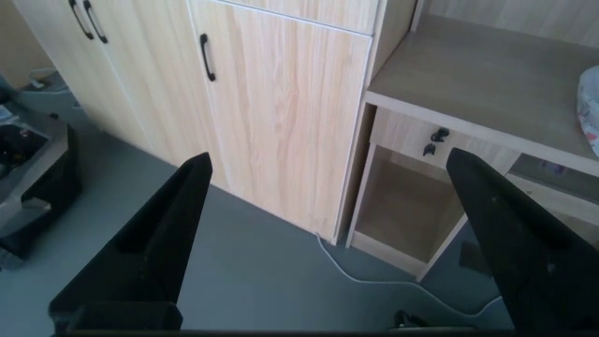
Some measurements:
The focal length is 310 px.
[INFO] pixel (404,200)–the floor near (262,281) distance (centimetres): 59.1
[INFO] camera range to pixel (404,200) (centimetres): 113.1
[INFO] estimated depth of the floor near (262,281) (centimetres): 106.3
